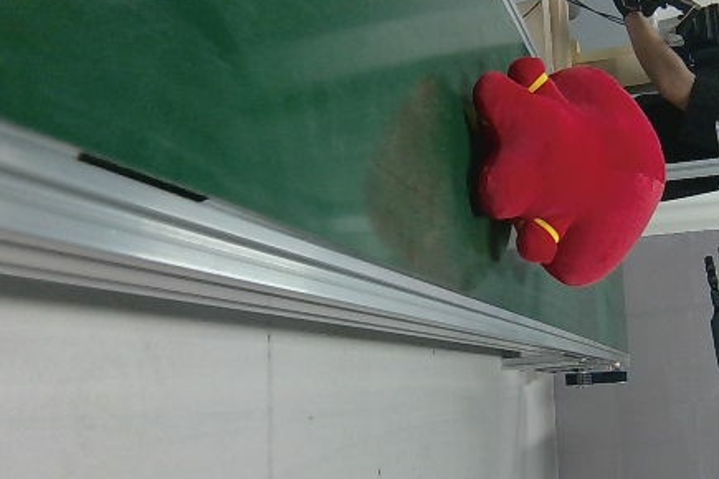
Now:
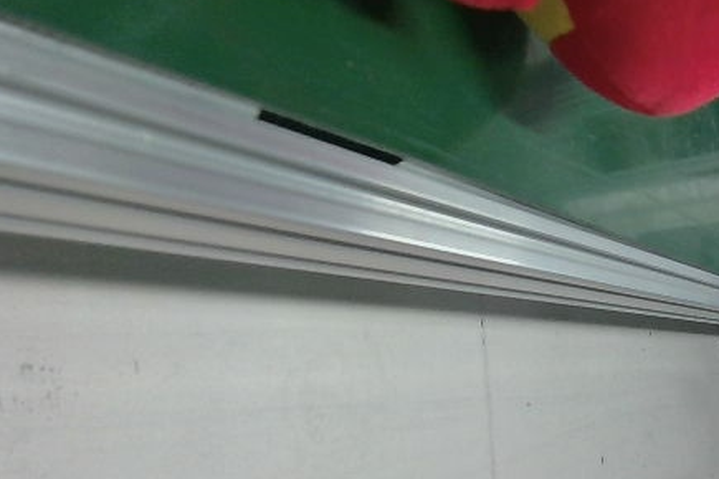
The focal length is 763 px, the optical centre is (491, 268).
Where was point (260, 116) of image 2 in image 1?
[79, 158]
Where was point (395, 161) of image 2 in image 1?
[201, 199]
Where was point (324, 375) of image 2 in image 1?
[99, 385]
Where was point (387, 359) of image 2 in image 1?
[168, 370]
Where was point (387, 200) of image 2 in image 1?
[188, 232]
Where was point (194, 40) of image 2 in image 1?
[23, 87]
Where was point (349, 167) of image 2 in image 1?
[158, 203]
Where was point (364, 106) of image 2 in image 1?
[175, 149]
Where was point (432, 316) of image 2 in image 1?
[217, 328]
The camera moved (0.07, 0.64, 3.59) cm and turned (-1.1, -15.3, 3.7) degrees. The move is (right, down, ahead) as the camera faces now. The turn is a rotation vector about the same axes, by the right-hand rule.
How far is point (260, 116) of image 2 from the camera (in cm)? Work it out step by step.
In image 1: (79, 158)
Lens distortion: small
Corrected for the turn = (79, 158) rotated by (1.1, 15.3, -3.7) degrees = (307, 173)
Parallax in y = 173 − 116 = 57 px
Pixels from centre = 173 − 268 = -95 px
Depth = (focal length × move down − pixels from centre × move ahead) ÷ parallax = (763 × 0.64 − (-95) × 3.59) ÷ 57 = (488.32 − (-341.05)) ÷ 57 = 829.37 ÷ 57 = 14.6 cm
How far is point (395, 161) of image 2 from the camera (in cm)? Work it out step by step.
In image 1: (201, 199)
Lens distortion: small
Corrected for the turn = (201, 199) rotated by (1.1, 15.3, -3.7) degrees = (413, 200)
Parallax in y = 200 − 161 = 39 px
Pixels from centre = 200 − 268 = -68 px
Depth = (focal length × move down − pixels from centre × move ahead) ÷ parallax = (763 × 0.64 − (-68) × 3.59) ÷ 39 = (488.32 − (-244.12)) ÷ 39 = 732.44 ÷ 39 = 18.8 cm
